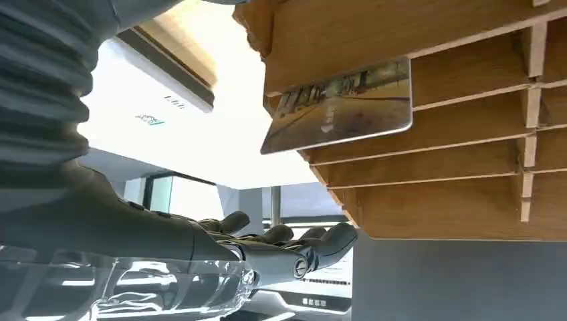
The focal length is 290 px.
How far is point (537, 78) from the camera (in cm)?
10.4
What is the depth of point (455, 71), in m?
0.120
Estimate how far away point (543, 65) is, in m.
0.104
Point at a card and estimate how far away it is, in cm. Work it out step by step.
Pixel: (337, 107)
Edges: (273, 118), (412, 92)
Size in the image = sqrt((412 - 273)**2 + (118 - 92)**2) = 141 px
Physical size ~ 5.6 cm
Distance = focal length * physical size / size in the image = 290 * 5.6 / 141 = 11.5 cm
